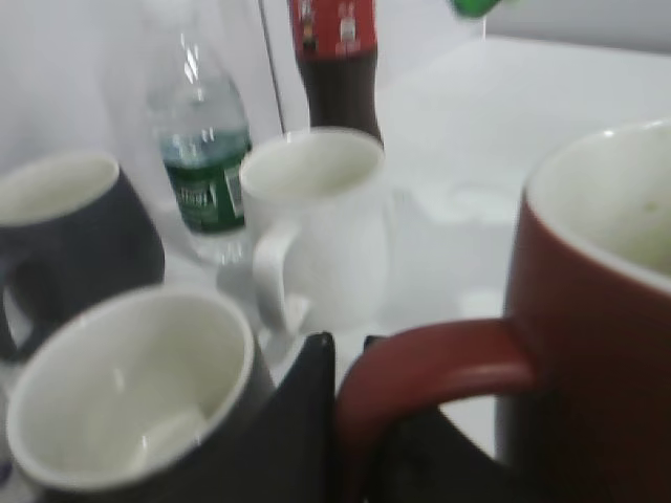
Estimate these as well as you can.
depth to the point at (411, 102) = 57.2 cm
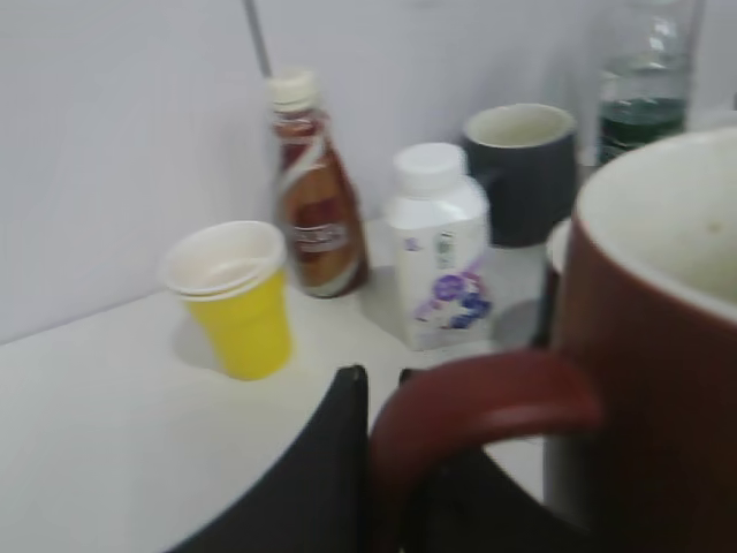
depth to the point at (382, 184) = 49.5 cm
